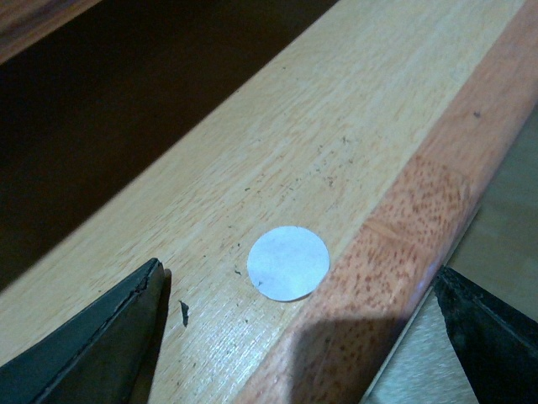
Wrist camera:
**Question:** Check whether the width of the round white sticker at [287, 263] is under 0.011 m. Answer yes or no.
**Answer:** no

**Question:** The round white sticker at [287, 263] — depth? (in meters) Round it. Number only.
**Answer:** 0.10

